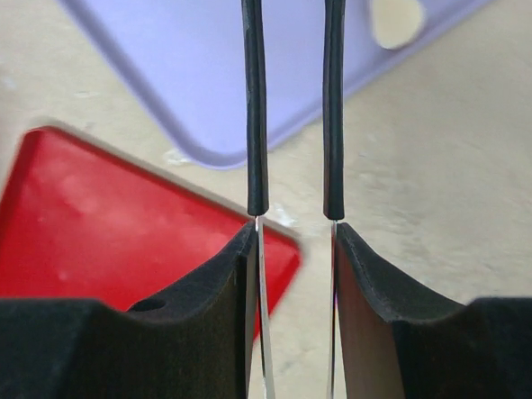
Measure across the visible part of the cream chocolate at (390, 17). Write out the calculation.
Actual span ≈ 3.1 cm
Edge pixels: (369, 17), (425, 17)
Apparent span = 425 - 369 = 56 px
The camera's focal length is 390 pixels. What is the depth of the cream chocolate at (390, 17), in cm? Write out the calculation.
Distance = focal length · actual span / apparent span = 390 · 3.1 / 56 = 21.6 cm
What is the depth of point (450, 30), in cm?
24.5
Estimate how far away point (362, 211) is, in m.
0.281
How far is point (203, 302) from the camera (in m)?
0.074
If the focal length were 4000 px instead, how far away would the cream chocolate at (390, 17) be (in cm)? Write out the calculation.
Distance = focal length · actual span / apparent span = 4000 · 3.1 / 56 = 221.4 cm
